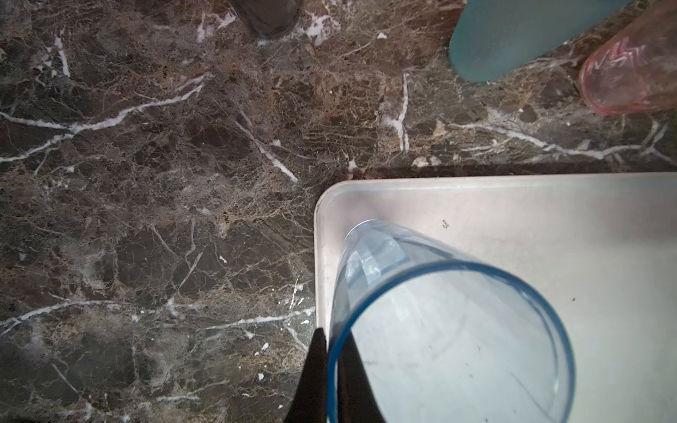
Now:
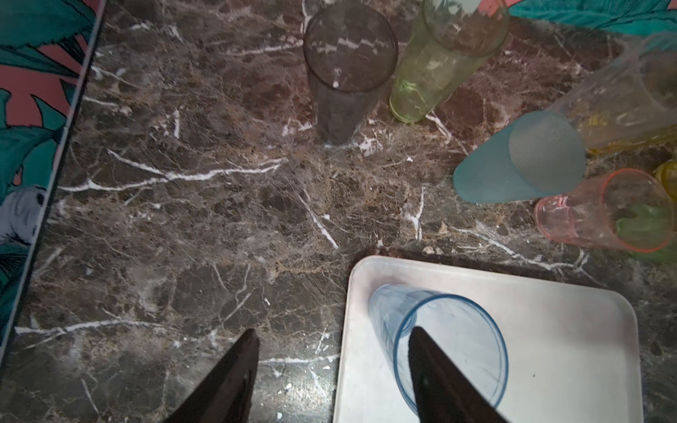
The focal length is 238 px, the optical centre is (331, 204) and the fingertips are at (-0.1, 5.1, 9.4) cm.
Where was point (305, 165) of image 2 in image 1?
[236, 77]
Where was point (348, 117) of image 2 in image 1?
out of view
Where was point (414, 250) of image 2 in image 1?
[399, 166]
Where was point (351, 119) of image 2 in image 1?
out of view
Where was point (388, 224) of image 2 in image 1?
[361, 137]
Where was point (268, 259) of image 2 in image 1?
[214, 209]
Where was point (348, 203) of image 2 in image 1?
[302, 118]
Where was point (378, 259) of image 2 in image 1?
[350, 186]
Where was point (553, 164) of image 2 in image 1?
out of view
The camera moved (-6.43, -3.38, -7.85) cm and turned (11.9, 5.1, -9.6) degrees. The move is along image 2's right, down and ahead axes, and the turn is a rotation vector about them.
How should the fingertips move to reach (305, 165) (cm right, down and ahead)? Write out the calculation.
Same point in image 1: (236, 77)
Lens distortion: small
With the camera's turn undone = (236, 77) rotated by (-11.9, -5.1, 9.6) degrees = (238, 117)
Parallax in x = 238 - 305 = -67 px
Pixels from centre = 238 - 331 = -93 px
Depth = (focal length * move right - pixels from centre * move ahead) / parallax = (238 * (-6.43) - (-93) * (-7.85)) / (-67) = (-1530.34 - 730.05) / (-67) = -2260.39 / (-67) = 33.7 cm
Right of the camera ~ -3.7 cm
Down from the camera ~ -5.2 cm
Offset = (right, down, depth) - fingertips = (-3.7, -5.2, 33.7) - (-0.1, 5.1, 9.4) = (-3.6, -10.3, 24.3) cm
Between the fingers? no
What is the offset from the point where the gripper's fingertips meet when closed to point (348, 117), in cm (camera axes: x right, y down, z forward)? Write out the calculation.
Same point in image 1: out of view, so can't triangulate
Depth by eye ~ 24.4 cm
Right of the camera ~ 1.7 cm
Down from the camera ~ -8.3 cm
Offset = (right, down, depth) - fingertips = (1.7, -8.3, 24.4) - (-0.1, 5.1, 9.4) = (1.8, -13.4, 15.0) cm
Between the fingers? no
